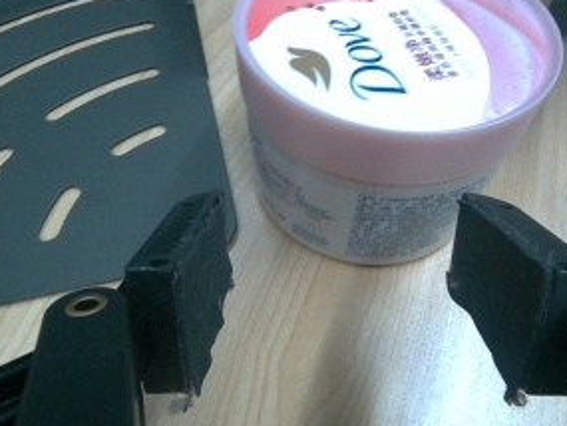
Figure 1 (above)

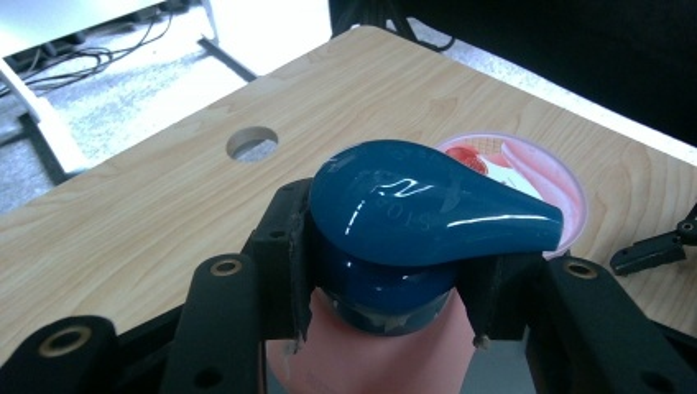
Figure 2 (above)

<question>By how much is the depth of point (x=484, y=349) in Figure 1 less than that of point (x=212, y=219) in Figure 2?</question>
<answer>0.149 metres.</answer>
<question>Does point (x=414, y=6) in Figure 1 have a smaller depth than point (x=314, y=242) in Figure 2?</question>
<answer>No.</answer>
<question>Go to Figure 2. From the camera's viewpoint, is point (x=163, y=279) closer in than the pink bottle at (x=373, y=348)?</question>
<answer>No.</answer>
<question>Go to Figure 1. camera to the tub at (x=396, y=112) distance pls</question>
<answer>0.105 metres.</answer>
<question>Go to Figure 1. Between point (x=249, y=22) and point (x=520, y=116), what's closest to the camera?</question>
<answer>Point (x=520, y=116).</answer>
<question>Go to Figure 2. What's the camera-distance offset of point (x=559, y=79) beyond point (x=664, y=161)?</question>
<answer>0.784 metres.</answer>
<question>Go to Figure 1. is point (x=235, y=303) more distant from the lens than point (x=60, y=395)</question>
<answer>Yes.</answer>
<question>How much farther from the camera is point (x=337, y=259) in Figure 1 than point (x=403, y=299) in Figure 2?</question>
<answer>0.075 metres.</answer>
